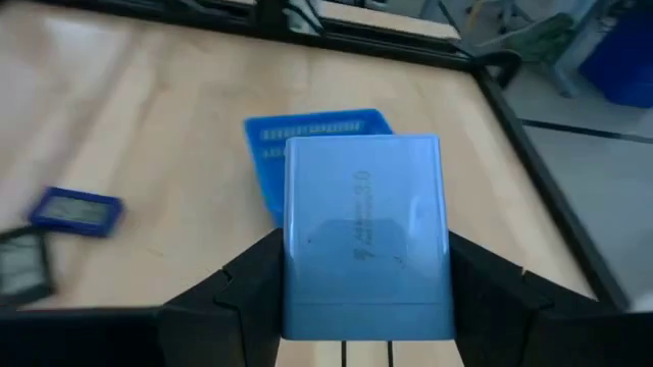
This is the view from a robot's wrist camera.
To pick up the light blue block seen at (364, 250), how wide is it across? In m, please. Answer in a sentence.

The light blue block seen at (364, 250) has a width of 0.041 meters.

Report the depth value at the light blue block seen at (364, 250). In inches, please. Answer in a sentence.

Seen from the camera, the light blue block seen at (364, 250) lies at a depth of 3.2 inches.

